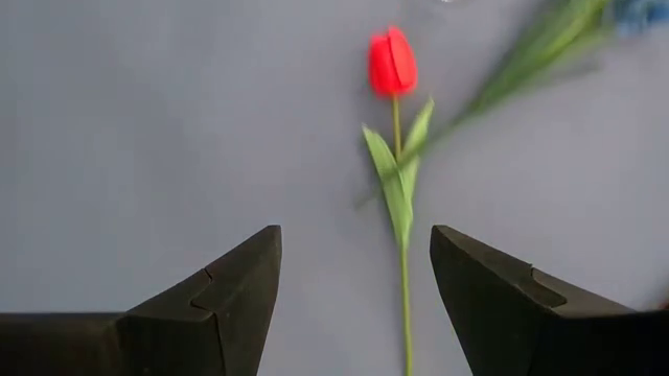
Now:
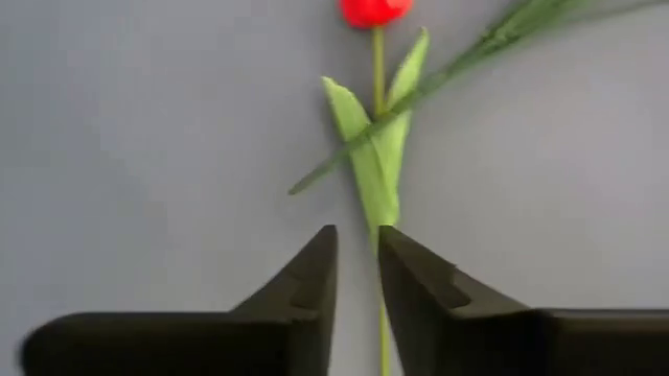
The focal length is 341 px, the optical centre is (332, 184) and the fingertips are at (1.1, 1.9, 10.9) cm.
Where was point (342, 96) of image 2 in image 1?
[375, 142]
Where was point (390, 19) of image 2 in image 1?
[402, 90]
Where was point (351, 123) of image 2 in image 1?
[382, 160]
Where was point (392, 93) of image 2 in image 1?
[408, 141]
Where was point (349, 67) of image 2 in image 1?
[378, 123]
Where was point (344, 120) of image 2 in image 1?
[376, 158]
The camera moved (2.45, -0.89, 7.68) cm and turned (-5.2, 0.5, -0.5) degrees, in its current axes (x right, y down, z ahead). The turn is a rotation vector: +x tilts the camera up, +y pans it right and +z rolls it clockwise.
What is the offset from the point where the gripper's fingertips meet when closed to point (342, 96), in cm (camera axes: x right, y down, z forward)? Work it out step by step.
In image 1: (375, 142)
Lens distortion: small
Without the rotation = (375, 142) rotated by (5.2, -0.5, 0.5) degrees = (373, 111)
Parallax in x = 373 - 342 = 31 px
Pixels from centre = 373 - 332 = 41 px
Depth = (focal length * move right - pixels from centre * move ahead) / parallax = (341 * 2.45 - 41 * 7.68) / 31 = (835.45 - 314.88) / 31 = 520.57 / 31 = 16.8 cm
Right of the camera = (x - centre x) * depth / focal length = (342 - 332) * 16.8 / 341 = 0.5 cm
Down from the camera = (y - centre y) * depth / focal length = (96 - 184) * 16.8 / 341 = -4.3 cm
Offset = (right, down, depth) - fingertips = (0.5, -4.3, 16.8) - (1.1, 1.9, 10.9) = (-0.6, -6.2, 5.9) cm
If I closed now, would that point be between the fingertips? no
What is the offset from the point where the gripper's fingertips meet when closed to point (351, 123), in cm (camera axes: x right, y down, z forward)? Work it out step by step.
In image 1: (382, 160)
Lens distortion: small
Without the rotation = (382, 160) rotated by (5.2, -0.5, 0.5) degrees = (380, 129)
Parallax in x = 380 - 351 = 29 px
Pixels from centre = 380 - 332 = 48 px
Depth = (focal length * move right - pixels from centre * move ahead) / parallax = (341 * 2.45 - 48 * 7.68) / 29 = (835.45 - 368.64) / 29 = 466.81 / 29 = 16.1 cm
Right of the camera = (x - centre x) * depth / focal length = (351 - 332) * 16.1 / 341 = 0.9 cm
Down from the camera = (y - centre y) * depth / focal length = (123 - 184) * 16.1 / 341 = -2.9 cm
Offset = (right, down, depth) - fingertips = (0.9, -2.9, 16.1) - (1.1, 1.9, 10.9) = (-0.2, -4.8, 5.2) cm
If I closed now, would that point be between the fingertips? no
